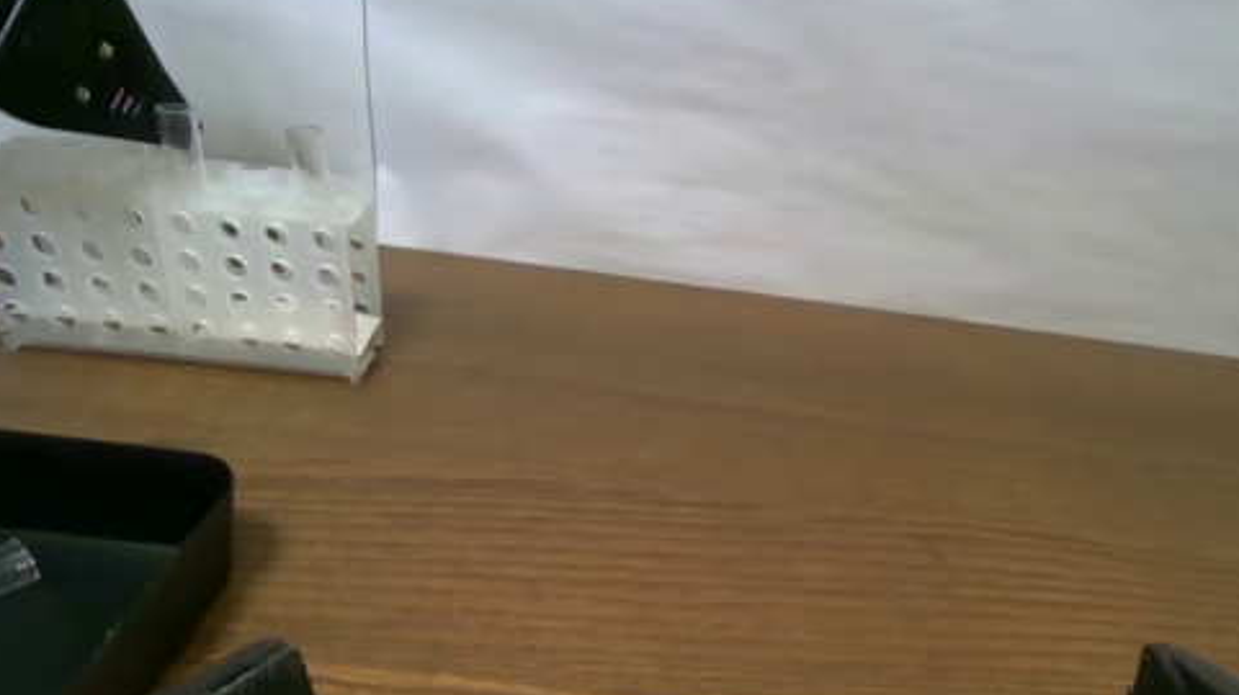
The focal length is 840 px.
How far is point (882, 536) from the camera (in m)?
0.407
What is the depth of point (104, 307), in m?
0.422
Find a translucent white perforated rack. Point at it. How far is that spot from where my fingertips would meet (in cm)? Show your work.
Where the fingertips would meet: pixel (726, 685), depth: about 9.8 cm
Translucent white perforated rack: pixel (150, 261), depth: about 41.0 cm
Forward = object depth - fingertip depth = 41.0 - 9.8 = 31.2 cm
Right of the fingertips: about -28.2 cm
Down from the fingertips: about -11.5 cm
Straight-line distance = sqrt(forward^2 + right^2 + down^2) = sqrt(31.2^2 + (-28.2)^2 + (-11.5)^2) = 43.6 cm
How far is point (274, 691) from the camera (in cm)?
9.0
